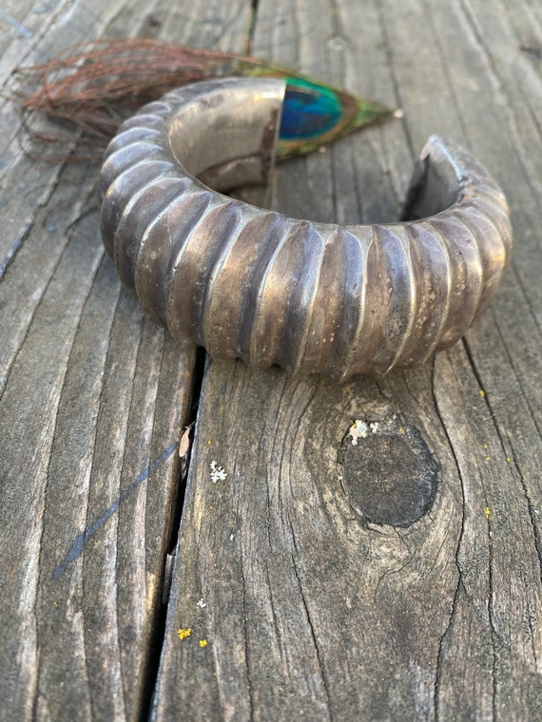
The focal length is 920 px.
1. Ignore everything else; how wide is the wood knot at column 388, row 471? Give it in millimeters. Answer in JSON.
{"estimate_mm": 15}
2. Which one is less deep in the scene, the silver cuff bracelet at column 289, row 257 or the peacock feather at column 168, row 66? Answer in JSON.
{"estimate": "silver cuff bracelet"}
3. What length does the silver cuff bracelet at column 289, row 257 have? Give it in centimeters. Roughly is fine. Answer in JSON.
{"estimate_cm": 7}
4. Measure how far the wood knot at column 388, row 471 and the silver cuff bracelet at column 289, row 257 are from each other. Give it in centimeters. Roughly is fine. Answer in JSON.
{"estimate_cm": 4}
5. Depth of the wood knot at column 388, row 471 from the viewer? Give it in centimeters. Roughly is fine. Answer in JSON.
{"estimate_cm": 15}
